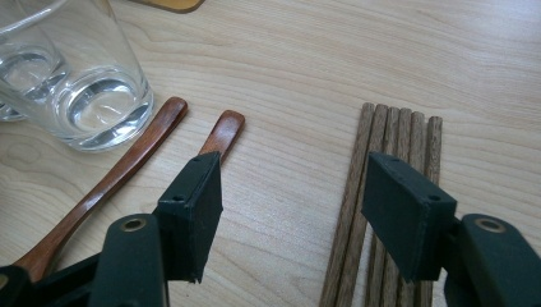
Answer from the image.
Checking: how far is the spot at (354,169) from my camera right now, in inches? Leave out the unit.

6.0

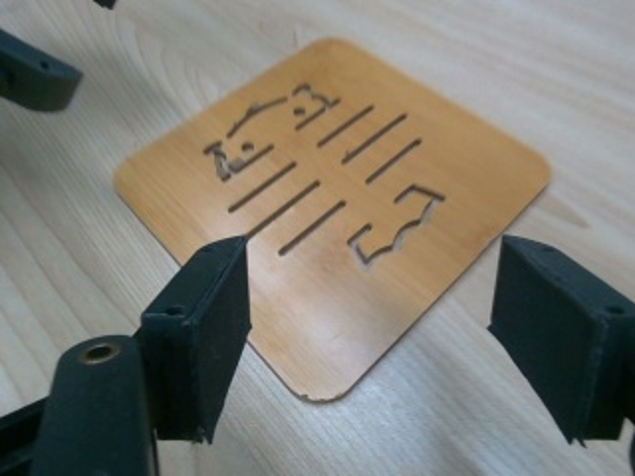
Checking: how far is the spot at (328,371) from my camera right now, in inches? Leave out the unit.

5.5

